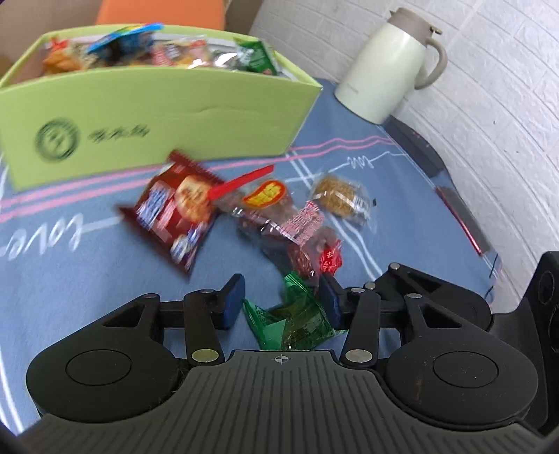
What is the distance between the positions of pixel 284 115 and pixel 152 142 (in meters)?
0.122

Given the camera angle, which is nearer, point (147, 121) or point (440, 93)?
point (147, 121)

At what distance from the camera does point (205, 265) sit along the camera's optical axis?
169mm

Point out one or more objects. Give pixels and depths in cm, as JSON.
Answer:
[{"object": "cream jug", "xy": [384, 66], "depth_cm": 41.3}, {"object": "red bag", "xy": [174, 213], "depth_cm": 15.4}, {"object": "pale green cardboard box", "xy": [157, 115], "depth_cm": 16.3}, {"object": "blue cloth", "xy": [87, 279], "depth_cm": 12.4}, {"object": "round cake", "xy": [340, 199], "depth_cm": 24.1}, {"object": "crinkly green foil snack packet", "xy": [293, 319], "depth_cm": 13.9}]

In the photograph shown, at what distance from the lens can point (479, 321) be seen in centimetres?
11.3

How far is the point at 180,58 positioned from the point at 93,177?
119 millimetres

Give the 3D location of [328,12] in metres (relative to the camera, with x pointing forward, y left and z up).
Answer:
(0.595, -0.133, 0.633)

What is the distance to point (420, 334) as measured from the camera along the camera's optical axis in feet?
0.217

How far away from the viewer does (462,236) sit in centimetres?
36.1

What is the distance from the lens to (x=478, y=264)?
33.5cm

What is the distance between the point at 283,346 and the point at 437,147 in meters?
0.544

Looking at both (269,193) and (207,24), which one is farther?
(207,24)

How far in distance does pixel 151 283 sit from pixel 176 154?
10.3 centimetres

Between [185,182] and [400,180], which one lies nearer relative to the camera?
[185,182]

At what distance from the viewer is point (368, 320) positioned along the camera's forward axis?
79mm

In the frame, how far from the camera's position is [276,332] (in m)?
0.135

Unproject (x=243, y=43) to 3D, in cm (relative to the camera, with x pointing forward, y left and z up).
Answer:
(24.1, 4.7, 19.8)

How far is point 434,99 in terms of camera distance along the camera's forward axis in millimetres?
463
